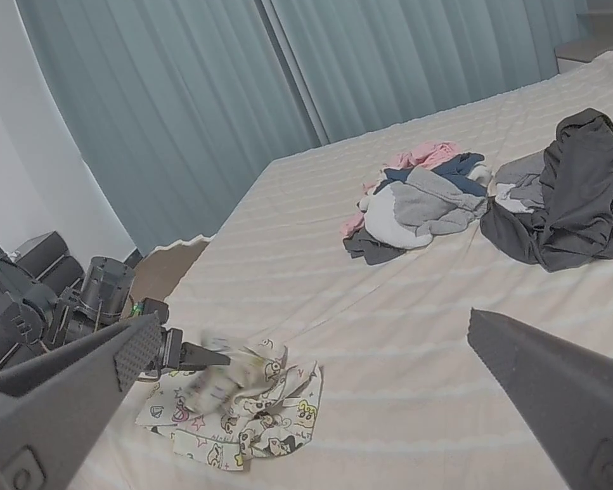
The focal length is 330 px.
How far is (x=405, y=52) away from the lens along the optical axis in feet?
4.50

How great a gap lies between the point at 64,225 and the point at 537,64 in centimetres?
294.1

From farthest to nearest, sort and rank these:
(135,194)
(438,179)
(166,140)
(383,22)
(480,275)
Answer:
(135,194)
(166,140)
(383,22)
(438,179)
(480,275)

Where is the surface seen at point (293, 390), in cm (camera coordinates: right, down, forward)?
(-1.9, 22.9, 51.8)

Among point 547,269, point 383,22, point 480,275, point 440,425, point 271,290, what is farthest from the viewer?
point 383,22

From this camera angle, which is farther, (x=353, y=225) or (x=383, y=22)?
(x=383, y=22)

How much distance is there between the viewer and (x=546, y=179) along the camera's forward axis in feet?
1.77

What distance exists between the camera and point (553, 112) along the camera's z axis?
2.806 ft

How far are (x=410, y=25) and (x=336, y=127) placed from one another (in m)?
0.65

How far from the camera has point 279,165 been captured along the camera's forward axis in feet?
5.10

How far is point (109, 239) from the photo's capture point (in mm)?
2153

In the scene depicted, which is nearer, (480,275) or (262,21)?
(480,275)

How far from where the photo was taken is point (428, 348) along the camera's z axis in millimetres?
498

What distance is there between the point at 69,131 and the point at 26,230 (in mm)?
744

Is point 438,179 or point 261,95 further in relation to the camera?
point 261,95

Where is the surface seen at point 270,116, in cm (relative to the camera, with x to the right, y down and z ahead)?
(-19.8, -68.7, 167.6)

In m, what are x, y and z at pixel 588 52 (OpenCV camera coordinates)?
(1.413, -0.840, 1.107)

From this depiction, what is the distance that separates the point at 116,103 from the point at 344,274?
185.1 cm

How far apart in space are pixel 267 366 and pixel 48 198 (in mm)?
2016

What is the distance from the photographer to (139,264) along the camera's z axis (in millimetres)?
2369

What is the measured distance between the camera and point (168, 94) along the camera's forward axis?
5.502 ft

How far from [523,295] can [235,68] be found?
163.6 centimetres

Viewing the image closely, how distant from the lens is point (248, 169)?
1.90 meters
